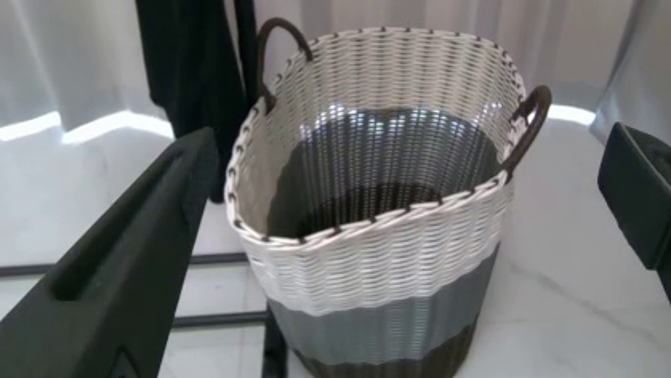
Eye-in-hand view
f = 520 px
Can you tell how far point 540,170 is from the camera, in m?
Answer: Around 1.18m.
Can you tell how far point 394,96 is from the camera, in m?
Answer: Around 0.85m.
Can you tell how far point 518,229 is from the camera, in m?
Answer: Around 1.06m.
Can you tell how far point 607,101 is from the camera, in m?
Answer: Around 1.34m.
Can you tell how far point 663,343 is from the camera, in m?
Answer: Around 0.87m.
